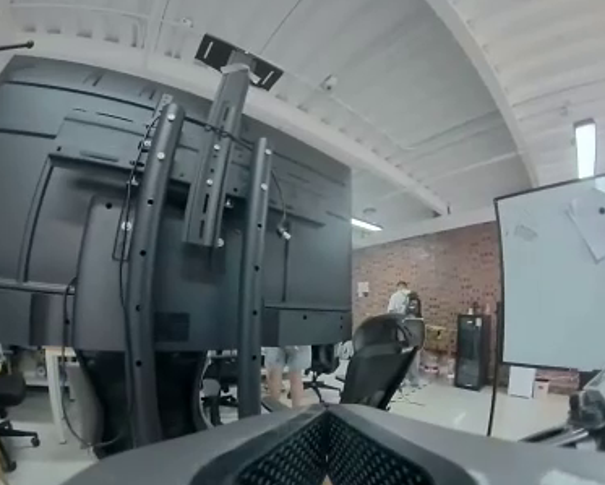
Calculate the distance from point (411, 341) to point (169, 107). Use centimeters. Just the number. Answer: 102.9
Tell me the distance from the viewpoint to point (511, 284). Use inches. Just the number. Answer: 36.9
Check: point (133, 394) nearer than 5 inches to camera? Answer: no
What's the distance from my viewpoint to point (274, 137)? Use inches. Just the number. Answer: 30.0
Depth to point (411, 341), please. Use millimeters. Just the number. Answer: 838
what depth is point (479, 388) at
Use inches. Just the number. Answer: 95.4
